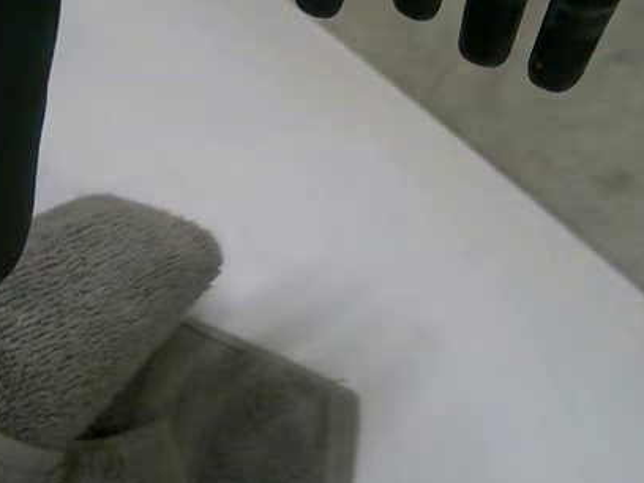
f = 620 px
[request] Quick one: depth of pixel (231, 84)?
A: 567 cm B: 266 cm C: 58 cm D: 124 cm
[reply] C
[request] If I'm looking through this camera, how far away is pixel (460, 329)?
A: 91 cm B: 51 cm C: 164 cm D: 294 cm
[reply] B
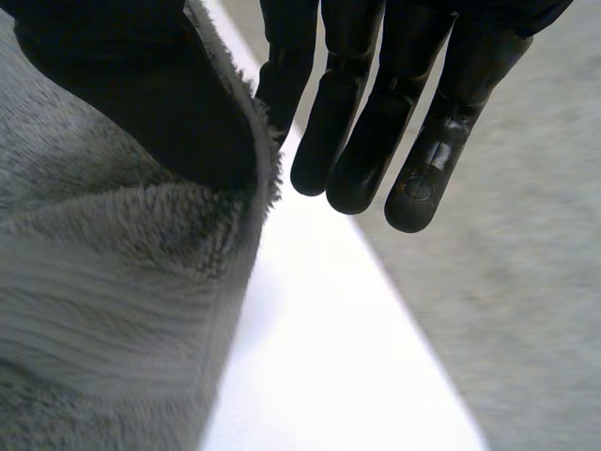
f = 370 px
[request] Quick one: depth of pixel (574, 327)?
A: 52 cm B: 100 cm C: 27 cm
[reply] A
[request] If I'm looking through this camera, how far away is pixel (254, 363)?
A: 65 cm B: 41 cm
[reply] B
